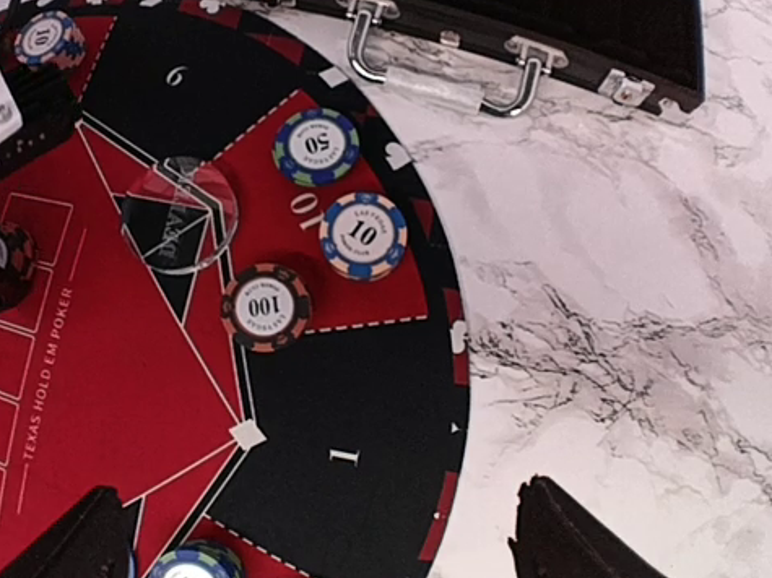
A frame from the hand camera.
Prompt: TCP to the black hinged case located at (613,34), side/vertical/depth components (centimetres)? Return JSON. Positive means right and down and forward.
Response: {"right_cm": 17, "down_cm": -7, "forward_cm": 24}

